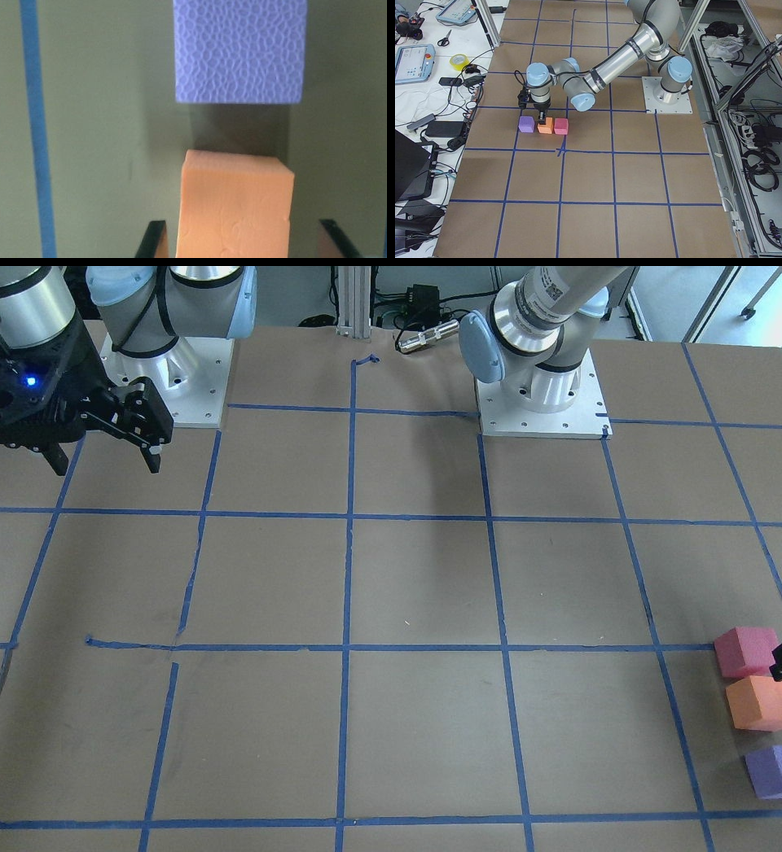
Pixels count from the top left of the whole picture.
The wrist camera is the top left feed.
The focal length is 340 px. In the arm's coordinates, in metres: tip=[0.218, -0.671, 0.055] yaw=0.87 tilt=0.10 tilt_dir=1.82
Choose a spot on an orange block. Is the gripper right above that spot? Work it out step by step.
Orange block: pixel (233, 219)
Going straight down, the gripper lands at: (237, 217)
Offset right in the picture ≈ -0.003 m
Offset up in the picture ≈ -0.001 m
Picture right, in the arm's axes = (cos(yaw), sin(yaw)) = (cos(0.87), sin(0.87)) = (0.645, 0.764)
Picture up, in the arm's axes = (-sin(yaw), cos(yaw)) = (-0.764, 0.645)
Move = offset right * picture right + offset up * picture up = -0.003 * (0.645, 0.764) + (-0.001) * (-0.764, 0.645) = (-0.001, -0.003) m
New position = tip + move = (0.218, -0.671) + (-0.001, -0.003) = (0.217, -0.674) m
Distance to move = sqrt((-0.001)^2 + (-0.003)^2) = 0.003 m
Lined up (within 0.02 m)? 0.003 < 0.02, so yes
